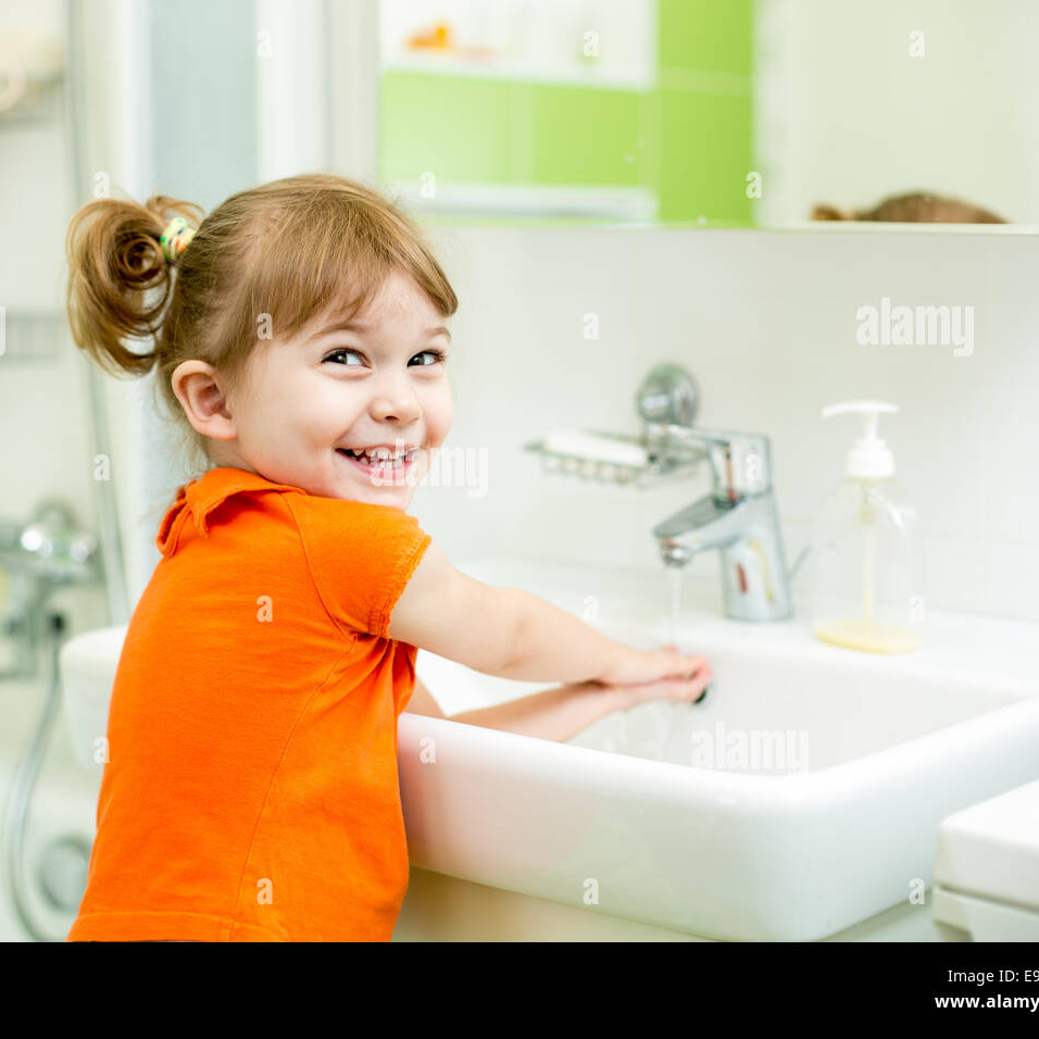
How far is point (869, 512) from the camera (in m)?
1.049
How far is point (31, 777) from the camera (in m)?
1.514
